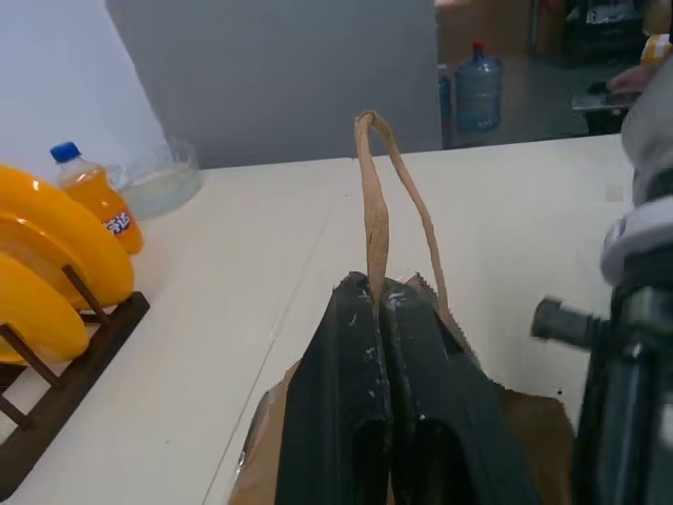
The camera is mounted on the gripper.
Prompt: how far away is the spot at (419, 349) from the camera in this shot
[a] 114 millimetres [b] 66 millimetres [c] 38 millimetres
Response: b

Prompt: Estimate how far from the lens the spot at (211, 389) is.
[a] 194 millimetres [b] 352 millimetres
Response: b

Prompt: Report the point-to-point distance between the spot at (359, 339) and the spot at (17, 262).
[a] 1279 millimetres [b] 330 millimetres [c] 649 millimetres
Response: b

